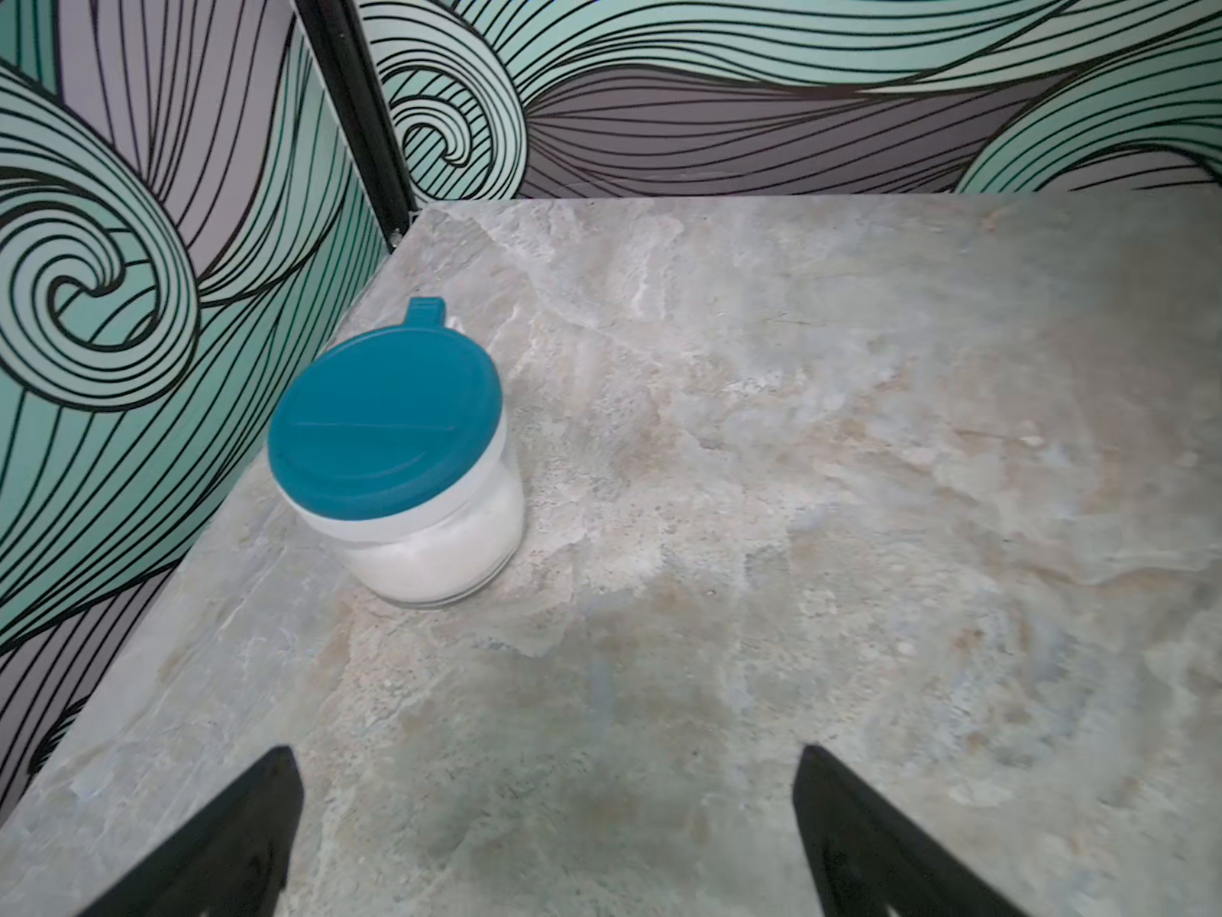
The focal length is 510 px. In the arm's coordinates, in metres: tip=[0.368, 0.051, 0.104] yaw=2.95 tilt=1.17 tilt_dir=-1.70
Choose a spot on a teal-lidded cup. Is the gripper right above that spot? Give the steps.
Teal-lidded cup: at (396, 468)
Where the gripper would land: (585, 841)
Gap right in the picture ≈ -0.050 m
Gap up in the picture ≈ 0.087 m
Picture right, in the arm's axes = (cos(yaw), sin(yaw)) = (cos(2.95), sin(2.95)) = (-0.982, 0.190)
Picture up, in the arm's axes = (-sin(yaw), cos(yaw)) = (-0.190, -0.982)
Move = gap right × picture right + gap up × picture up = -0.050 × (-0.982, 0.190) + 0.087 × (-0.190, -0.982) = (0.033, -0.095) m
Goal = tip + move = (0.368, 0.051) + (0.033, -0.095) = (0.401, -0.044) m
Distance to move = √(0.033² + (-0.095)²) = 0.101 m
Lined up (within 0.02 m)? 0.101 ≥ 0.02, so no
